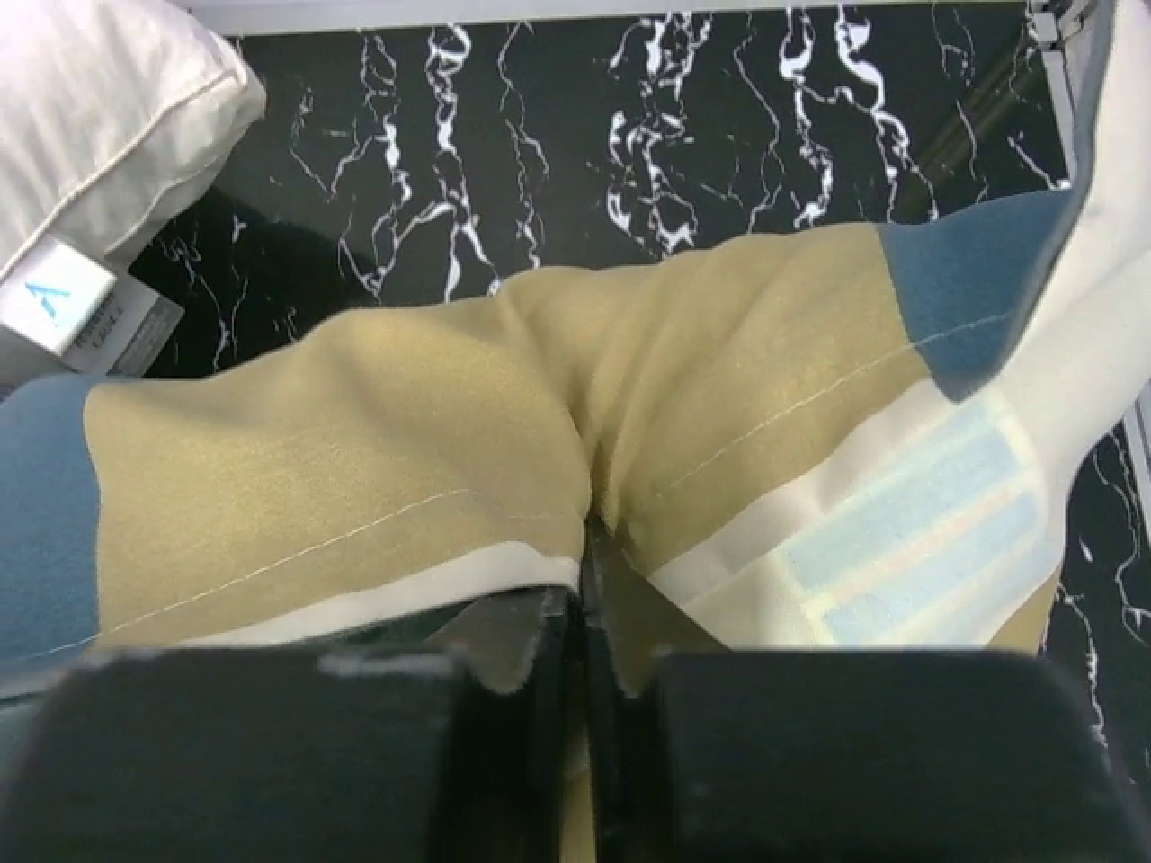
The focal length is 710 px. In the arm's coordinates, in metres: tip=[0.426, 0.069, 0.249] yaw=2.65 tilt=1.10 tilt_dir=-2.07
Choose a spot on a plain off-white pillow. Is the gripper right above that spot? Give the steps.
Plain off-white pillow: at (130, 103)
Going straight down, the gripper lands at: (578, 577)
Error right in the image ≈ -0.181 m
Error up in the image ≈ 0.186 m
Image right, in the arm's axes = (cos(yaw), sin(yaw)) = (cos(2.65), sin(2.65)) = (-0.882, 0.472)
Image up, in the arm's axes = (-sin(yaw), cos(yaw)) = (-0.472, -0.882)
Move = error right × image right + error up × image up = -0.181 × (-0.882, 0.472) + 0.186 × (-0.472, -0.882) = (0.072, -0.249) m
Goal = tip + move = (0.426, 0.069) + (0.072, -0.249) = (0.498, -0.180) m
Length of the move = √(0.072² + (-0.249)²) = 0.259 m
Lined up (within 0.02 m)? 0.259 ≥ 0.02, so no
